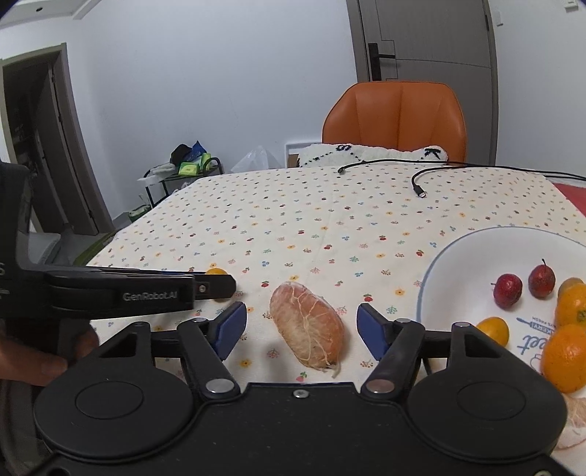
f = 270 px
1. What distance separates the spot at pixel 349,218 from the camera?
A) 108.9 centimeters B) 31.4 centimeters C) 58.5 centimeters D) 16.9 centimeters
B
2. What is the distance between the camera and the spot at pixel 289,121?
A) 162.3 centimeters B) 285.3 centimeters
A
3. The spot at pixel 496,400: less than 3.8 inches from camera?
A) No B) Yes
B
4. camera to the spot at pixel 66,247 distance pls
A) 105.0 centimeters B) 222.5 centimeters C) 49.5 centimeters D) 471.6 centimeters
B
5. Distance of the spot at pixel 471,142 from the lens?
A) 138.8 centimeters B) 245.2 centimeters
A
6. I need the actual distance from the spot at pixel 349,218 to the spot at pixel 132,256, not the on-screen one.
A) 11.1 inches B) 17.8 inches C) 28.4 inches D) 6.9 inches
A
